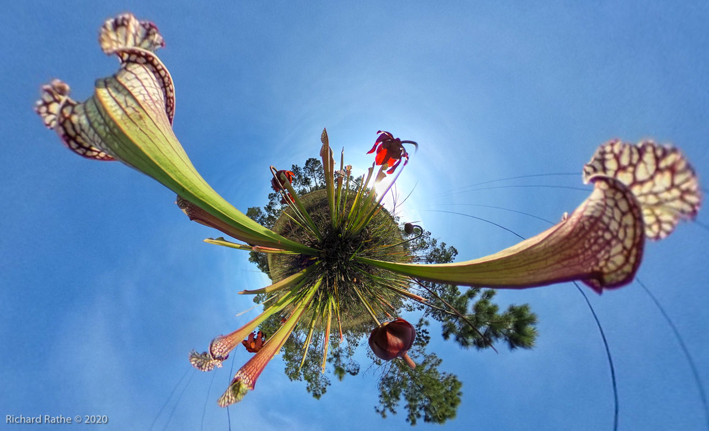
In three-dimensional space, how far apart are point column 114, row 92 and the nodding maroon flower at column 394, row 341?
Answer: 0.337 metres
In three-dimensional space, how far apart are point column 585, row 224 and point column 122, row 37?
Answer: 0.324 metres
Camera-to-point column 114, row 92 range?
Answer: 0.210 metres
The nodding maroon flower at column 394, row 341 vs point column 585, row 224: is the first one farther from the camera?
Answer: Yes
What is the distance between the camera and point column 564, row 244?
Answer: 0.192 metres
Need depth of point column 122, row 37 from the camera.
Answer: 0.218 metres
